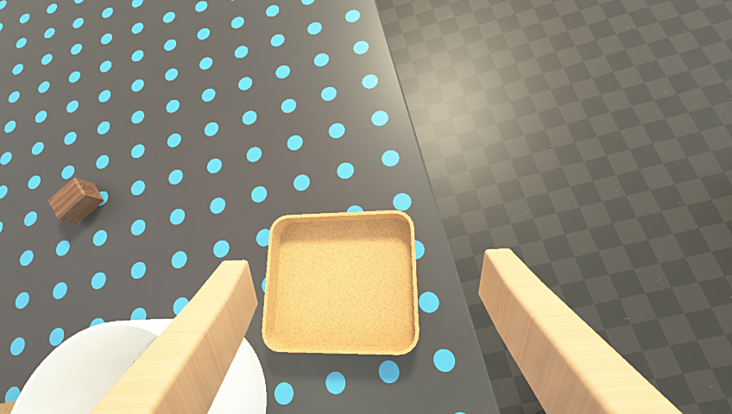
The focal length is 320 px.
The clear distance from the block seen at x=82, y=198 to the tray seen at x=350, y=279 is 18.6 centimetres.
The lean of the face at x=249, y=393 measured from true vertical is 3 deg.
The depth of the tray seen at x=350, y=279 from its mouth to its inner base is 1.6 centimetres.
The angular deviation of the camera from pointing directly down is 18 deg.
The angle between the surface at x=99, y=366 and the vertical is 3 deg.
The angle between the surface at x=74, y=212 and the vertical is 0 deg.
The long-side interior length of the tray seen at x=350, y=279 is 10.8 centimetres.
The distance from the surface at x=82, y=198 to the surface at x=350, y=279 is 25.8 centimetres.
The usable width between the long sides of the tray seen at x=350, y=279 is 9.5 centimetres.
